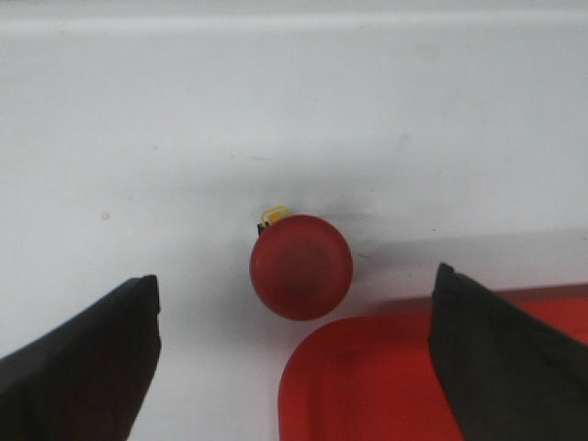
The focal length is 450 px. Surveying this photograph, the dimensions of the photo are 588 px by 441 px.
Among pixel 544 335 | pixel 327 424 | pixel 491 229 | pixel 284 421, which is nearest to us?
pixel 544 335

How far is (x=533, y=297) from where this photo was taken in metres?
0.25

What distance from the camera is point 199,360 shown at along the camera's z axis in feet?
0.78

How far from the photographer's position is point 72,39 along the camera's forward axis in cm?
24.7

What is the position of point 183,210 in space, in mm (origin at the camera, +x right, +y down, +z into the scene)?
(-60, 6, 244)

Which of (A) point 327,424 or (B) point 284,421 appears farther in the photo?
(A) point 327,424

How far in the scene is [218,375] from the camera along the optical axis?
0.778 ft

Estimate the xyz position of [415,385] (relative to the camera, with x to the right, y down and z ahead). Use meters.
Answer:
(0.065, 0.099, 0.243)

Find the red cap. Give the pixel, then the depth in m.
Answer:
(302, 266), 0.171 m

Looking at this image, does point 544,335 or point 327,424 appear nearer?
point 544,335

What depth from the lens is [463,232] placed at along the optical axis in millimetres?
254

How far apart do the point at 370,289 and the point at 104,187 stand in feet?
0.50

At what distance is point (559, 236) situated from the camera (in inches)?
10.15

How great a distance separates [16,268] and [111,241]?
49 mm

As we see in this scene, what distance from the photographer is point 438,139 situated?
0.854 feet

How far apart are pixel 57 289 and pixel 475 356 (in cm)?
21.5

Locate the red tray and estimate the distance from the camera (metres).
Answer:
(386, 380), 0.241 metres

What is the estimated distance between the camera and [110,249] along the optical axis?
239 mm
